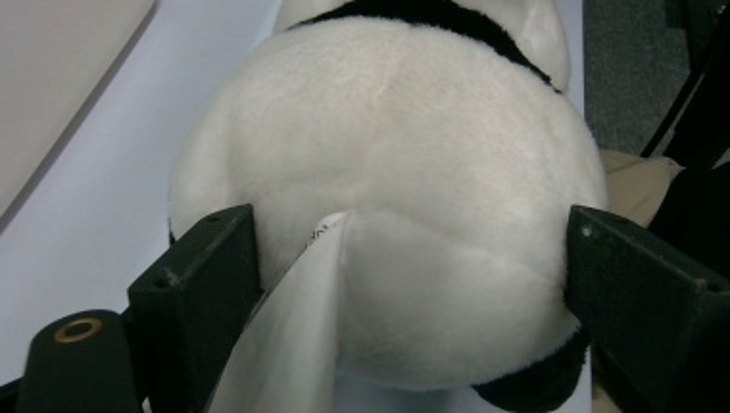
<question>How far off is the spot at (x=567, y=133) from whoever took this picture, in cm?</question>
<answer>Approximately 11 cm.</answer>
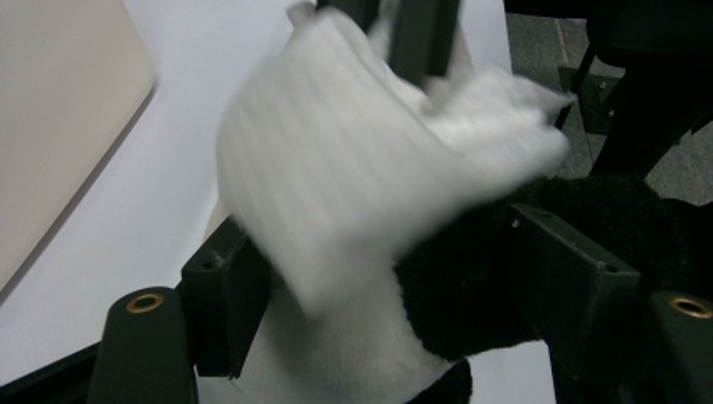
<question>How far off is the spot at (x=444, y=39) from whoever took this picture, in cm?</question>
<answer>Approximately 9 cm.</answer>
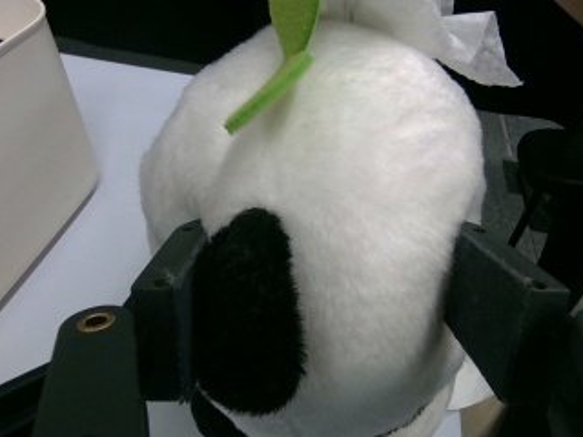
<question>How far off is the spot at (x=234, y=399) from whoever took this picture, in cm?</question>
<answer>Approximately 8 cm.</answer>
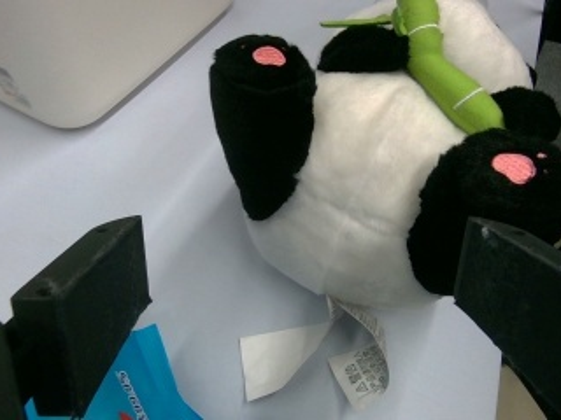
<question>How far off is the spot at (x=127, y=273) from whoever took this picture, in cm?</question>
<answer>Approximately 9 cm.</answer>
